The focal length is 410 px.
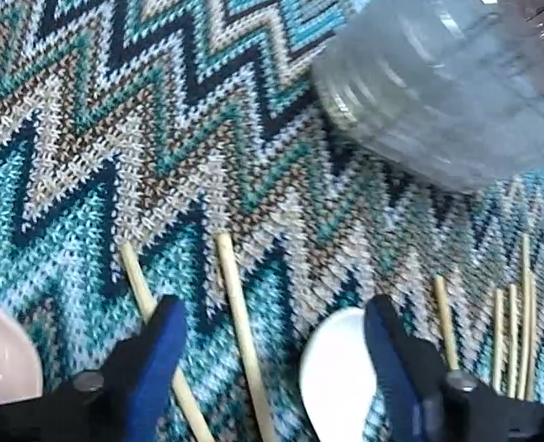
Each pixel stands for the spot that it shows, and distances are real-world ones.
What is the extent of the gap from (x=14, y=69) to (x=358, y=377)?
0.202m

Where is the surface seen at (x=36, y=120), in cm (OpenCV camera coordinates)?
(-9.6, -4.0, 14.2)

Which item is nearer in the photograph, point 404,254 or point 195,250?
point 195,250

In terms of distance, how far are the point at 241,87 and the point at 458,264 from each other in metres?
0.166

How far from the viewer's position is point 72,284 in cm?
13.5

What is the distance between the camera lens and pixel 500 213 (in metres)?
0.269

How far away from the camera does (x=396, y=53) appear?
15.7cm

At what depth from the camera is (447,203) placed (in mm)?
241

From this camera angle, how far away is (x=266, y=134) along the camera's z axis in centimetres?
19.1

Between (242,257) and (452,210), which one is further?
(452,210)

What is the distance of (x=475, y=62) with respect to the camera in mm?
138

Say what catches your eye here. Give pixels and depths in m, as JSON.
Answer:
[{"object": "white ceramic spoon", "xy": [340, 404], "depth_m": 0.162}]

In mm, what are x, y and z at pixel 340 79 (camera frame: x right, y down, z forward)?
(34, -70, 191)

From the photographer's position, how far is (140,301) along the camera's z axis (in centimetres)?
14.1

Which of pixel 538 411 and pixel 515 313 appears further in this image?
pixel 515 313

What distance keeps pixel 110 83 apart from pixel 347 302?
0.483 ft

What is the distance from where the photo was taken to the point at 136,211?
0.153 meters

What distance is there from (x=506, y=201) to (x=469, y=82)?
6.67 inches
